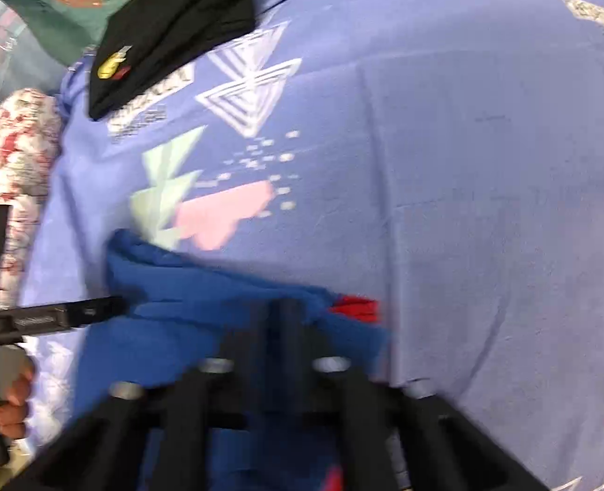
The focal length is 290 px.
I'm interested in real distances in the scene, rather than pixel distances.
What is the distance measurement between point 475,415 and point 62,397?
44.2cm

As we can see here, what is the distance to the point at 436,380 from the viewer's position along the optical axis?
0.417 ft

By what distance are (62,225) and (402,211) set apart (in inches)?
18.72

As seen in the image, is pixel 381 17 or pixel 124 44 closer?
pixel 381 17

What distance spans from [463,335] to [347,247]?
0.278 ft

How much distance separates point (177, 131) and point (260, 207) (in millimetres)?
154

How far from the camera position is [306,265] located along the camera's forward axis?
17.6 centimetres

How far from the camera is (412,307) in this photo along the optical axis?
0.145 m

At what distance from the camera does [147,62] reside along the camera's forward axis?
0.829 ft

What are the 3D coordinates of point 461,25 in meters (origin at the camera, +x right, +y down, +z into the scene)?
(0.151, -0.195, 0.174)

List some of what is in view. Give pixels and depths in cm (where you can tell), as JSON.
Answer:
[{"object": "small yellow-and-red badge", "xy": [109, 66], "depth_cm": 26.3}, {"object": "floral red-and-white pillow", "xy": [14, 155]}, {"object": "soft royal-blue fabric pants", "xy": [205, 300], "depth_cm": 18.0}]

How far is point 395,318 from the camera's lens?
0.147 meters

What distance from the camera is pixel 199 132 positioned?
0.841ft

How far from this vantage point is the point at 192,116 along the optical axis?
10.42 inches

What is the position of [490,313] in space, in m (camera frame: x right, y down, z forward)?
(0.101, 0.036, 0.127)

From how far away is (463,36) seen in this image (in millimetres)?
173

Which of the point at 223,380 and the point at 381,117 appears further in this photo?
the point at 381,117
